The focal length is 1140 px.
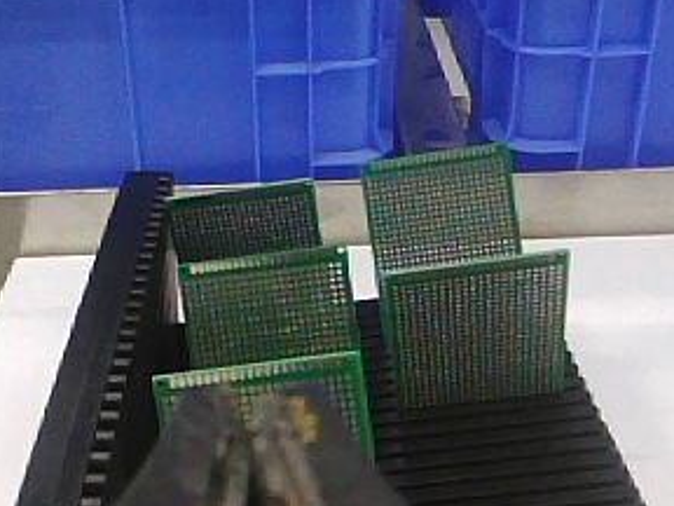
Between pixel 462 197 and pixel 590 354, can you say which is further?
pixel 590 354

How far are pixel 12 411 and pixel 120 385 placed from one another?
0.177m

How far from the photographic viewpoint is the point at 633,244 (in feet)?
2.042

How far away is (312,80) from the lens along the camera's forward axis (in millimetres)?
588

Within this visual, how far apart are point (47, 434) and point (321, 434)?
206 mm

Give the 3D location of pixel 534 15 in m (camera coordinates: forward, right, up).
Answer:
(0.581, 0.099, 0.119)

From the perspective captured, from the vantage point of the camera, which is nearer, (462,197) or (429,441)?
(429,441)

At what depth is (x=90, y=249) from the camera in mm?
615

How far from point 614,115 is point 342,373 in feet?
1.113

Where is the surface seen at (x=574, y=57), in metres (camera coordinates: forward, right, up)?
(0.595, 0.121, 0.100)

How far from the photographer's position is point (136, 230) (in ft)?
1.360

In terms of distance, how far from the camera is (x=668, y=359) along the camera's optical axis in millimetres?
517

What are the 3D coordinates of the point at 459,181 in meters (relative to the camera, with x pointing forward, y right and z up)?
(0.465, 0.049, 0.029)

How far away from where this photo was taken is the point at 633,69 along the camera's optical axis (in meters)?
0.600

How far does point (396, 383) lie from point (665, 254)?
249mm

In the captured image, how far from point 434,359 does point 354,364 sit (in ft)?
0.294

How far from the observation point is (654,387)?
498mm

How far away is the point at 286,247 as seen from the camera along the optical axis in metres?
0.456

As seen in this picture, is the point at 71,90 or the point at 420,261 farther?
the point at 71,90

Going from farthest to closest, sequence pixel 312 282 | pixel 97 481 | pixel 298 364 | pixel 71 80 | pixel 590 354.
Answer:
pixel 71 80
pixel 590 354
pixel 312 282
pixel 298 364
pixel 97 481

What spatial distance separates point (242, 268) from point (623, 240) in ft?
0.977

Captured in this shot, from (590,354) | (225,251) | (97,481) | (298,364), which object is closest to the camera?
(97,481)

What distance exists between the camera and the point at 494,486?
38.6 centimetres
